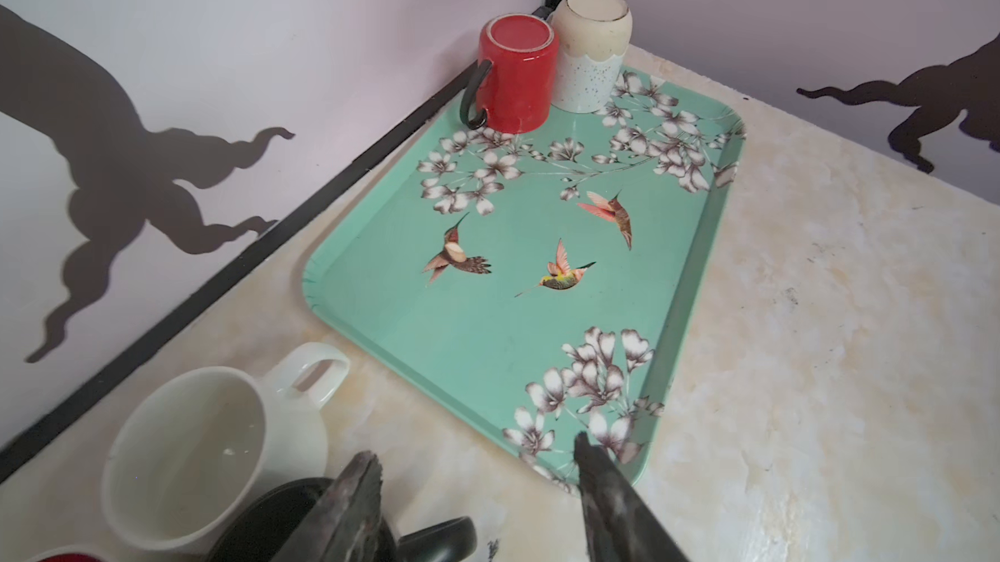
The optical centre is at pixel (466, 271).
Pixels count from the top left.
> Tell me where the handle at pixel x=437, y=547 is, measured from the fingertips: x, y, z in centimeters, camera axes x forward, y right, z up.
(8.5, -1.7, -7.8)
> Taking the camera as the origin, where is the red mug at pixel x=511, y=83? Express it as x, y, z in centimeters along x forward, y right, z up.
(38.8, 3.8, 17.0)
